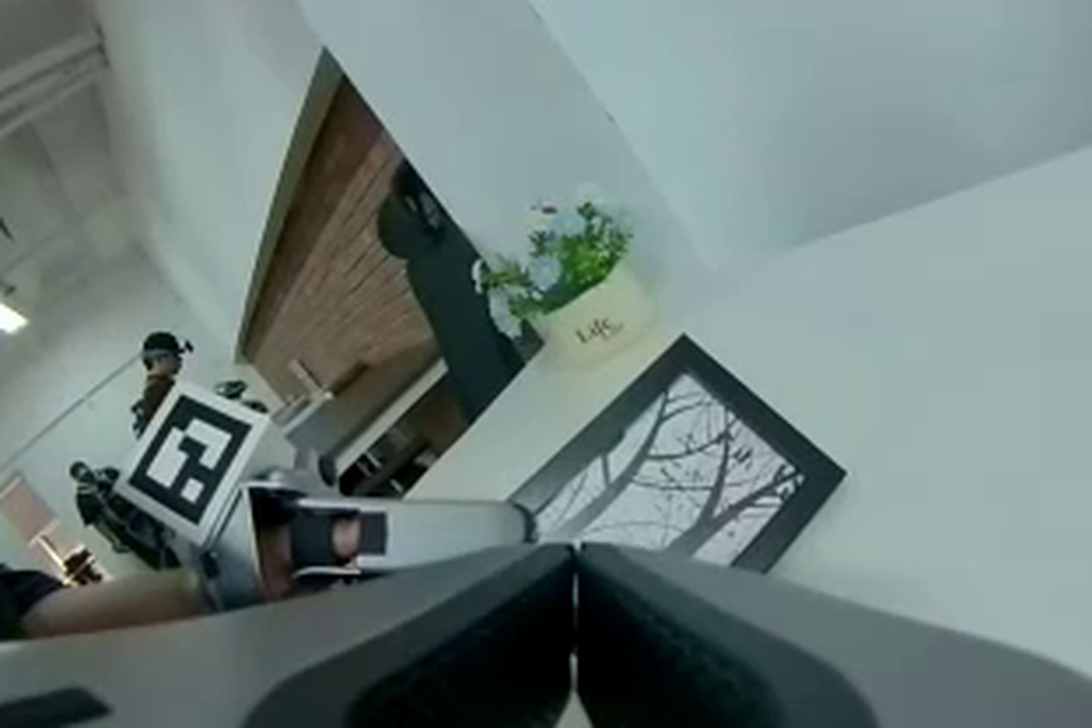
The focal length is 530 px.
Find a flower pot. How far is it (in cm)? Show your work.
Location: (586, 330)
Edges: (552, 349), (645, 294)
Size in the image = √((645 - 552)² + (349 - 294)²) = 108 px
True size ≈ 12.0 cm
Depth = focal length × true size / size in the image = 530 × 12.0 / 108 = 58.9 cm
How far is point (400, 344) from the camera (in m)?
1.987
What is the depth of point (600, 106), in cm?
55.4
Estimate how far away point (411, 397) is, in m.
1.446
